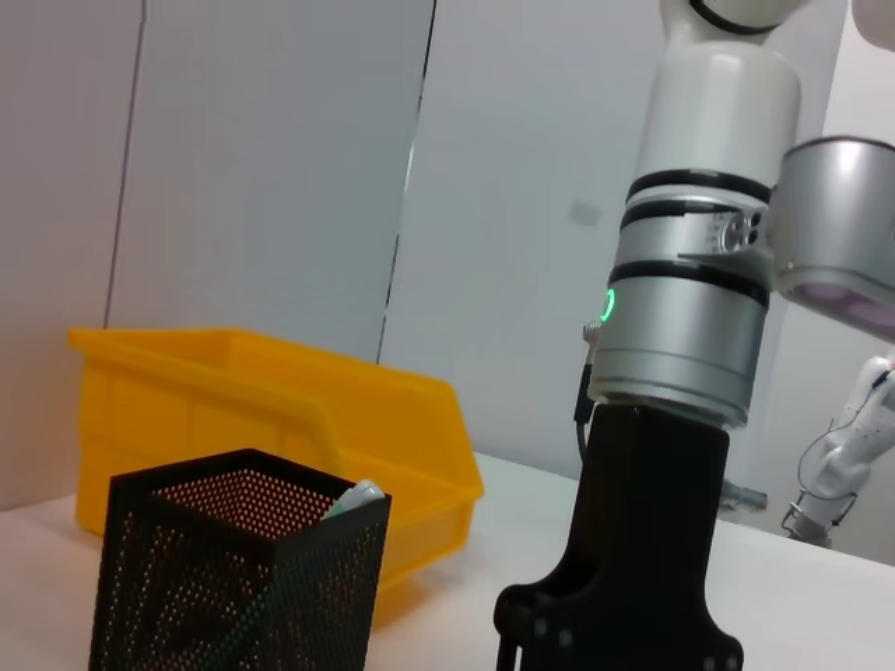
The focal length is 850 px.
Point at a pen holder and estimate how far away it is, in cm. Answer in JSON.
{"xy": [238, 573], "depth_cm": 27.1}
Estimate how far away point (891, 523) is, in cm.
223.2
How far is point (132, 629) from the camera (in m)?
0.292
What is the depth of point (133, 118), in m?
0.561
